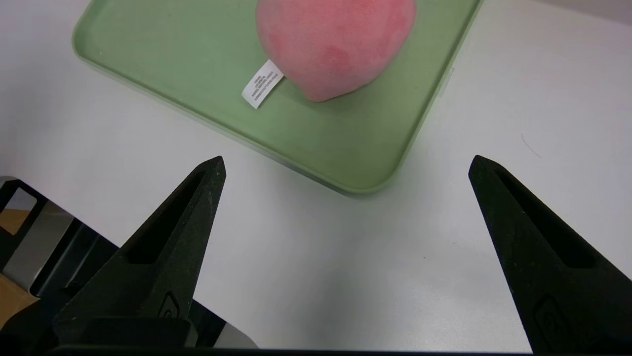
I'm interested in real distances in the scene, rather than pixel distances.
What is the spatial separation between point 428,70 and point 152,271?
0.896 ft

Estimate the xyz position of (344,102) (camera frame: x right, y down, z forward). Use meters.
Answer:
(0.023, -0.069, 0.287)

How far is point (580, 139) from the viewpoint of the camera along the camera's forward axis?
0.817 ft

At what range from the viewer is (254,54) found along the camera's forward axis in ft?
1.028

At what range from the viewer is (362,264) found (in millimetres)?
259

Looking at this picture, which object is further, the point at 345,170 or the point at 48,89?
the point at 48,89

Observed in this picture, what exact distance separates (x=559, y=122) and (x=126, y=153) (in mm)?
393

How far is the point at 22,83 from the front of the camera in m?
0.363

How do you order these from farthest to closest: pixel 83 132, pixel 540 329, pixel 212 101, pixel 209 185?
pixel 83 132 > pixel 212 101 > pixel 209 185 > pixel 540 329

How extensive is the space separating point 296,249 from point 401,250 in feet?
0.284

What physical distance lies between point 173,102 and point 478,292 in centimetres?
31.5

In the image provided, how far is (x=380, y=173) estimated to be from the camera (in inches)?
10.61

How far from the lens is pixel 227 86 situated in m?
0.311

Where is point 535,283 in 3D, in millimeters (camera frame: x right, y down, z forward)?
(52, 25, 77)

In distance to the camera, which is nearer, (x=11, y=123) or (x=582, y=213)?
(x=582, y=213)

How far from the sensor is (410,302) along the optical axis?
0.811 ft

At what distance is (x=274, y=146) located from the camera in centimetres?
29.1

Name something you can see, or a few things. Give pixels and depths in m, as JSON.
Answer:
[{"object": "pink plush peach", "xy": [336, 39], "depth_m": 0.224}, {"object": "green tray", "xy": [173, 65], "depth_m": 0.328}]
